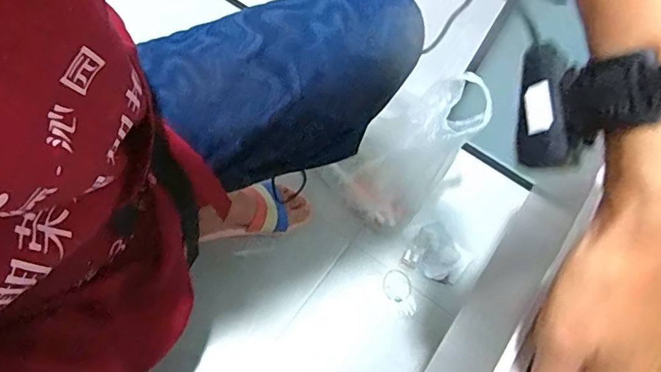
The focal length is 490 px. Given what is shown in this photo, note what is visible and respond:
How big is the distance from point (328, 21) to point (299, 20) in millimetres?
32

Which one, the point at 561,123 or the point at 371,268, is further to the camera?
the point at 371,268

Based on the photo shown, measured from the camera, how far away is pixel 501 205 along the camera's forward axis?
1010 mm

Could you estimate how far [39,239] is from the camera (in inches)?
12.17

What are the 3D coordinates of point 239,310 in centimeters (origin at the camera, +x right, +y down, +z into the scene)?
(-16.0, 21.6, 85.9)

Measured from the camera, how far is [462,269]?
91.5 centimetres

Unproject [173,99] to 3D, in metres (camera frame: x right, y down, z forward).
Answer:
(-0.176, -0.097, 0.530)

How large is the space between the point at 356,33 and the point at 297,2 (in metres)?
0.075

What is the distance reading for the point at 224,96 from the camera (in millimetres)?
535

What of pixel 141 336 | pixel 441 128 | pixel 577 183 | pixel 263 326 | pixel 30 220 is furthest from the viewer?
pixel 577 183

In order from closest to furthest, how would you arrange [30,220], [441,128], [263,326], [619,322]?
[619,322]
[30,220]
[441,128]
[263,326]

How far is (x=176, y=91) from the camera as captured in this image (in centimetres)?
52.8

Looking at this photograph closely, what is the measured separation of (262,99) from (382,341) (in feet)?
1.664

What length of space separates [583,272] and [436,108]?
555 mm

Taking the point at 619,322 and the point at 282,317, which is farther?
the point at 282,317

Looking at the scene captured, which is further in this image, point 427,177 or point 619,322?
point 427,177

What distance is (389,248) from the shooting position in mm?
922

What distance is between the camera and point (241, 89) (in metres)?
0.535

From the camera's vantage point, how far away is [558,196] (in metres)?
0.994

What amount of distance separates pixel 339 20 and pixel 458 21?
273mm

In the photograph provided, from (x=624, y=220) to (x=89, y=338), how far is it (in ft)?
1.412

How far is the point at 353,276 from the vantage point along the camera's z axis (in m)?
0.905

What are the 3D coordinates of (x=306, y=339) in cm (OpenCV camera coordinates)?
(-4.5, 26.2, 86.3)
